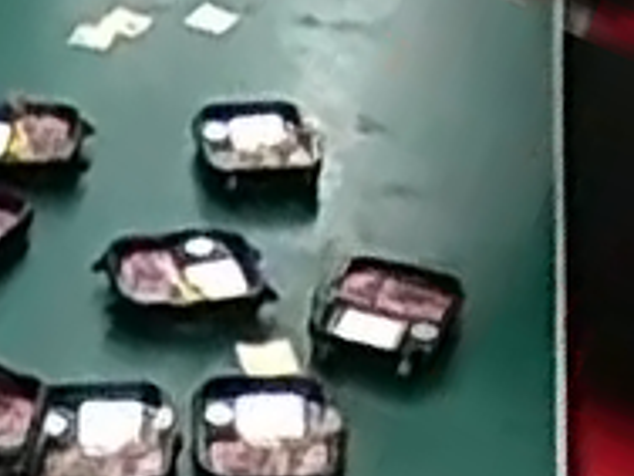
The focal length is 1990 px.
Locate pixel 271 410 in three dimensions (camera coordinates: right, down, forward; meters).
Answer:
(-0.012, 0.045, 0.520)

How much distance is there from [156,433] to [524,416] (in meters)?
0.103

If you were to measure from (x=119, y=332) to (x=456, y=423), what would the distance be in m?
0.101

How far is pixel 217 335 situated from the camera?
55.8 cm

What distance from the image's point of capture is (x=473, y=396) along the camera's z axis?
0.540 meters

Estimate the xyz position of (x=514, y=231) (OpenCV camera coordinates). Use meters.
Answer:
(0.058, -0.002, 0.594)

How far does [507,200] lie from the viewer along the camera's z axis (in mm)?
620

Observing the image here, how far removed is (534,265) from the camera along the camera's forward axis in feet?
1.930

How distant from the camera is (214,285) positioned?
0.571 m

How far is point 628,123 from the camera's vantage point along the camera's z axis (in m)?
1.012

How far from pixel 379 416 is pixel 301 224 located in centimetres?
10.9

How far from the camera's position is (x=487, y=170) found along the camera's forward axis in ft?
2.110

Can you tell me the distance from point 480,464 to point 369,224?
129 millimetres

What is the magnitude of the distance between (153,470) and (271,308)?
0.092 metres

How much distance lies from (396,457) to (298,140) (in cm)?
14.8

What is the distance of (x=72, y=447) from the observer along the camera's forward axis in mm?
509

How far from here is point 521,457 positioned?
0.522 m

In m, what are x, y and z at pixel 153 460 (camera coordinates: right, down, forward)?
(-0.041, 0.055, 0.493)
